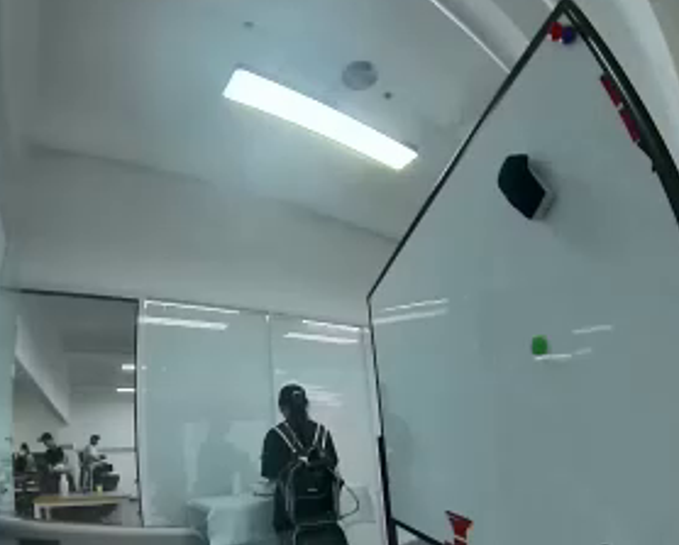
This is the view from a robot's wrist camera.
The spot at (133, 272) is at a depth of 2.67 m.
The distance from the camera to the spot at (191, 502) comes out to 2.12 m.
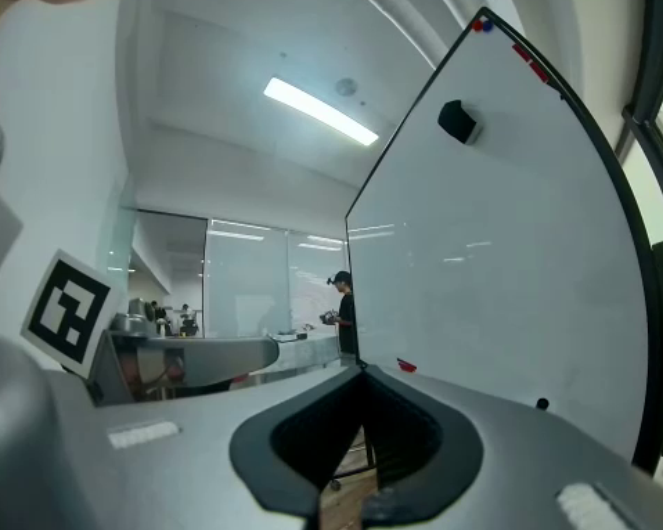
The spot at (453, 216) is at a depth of 0.41 m.
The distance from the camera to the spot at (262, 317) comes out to 2.54 m.
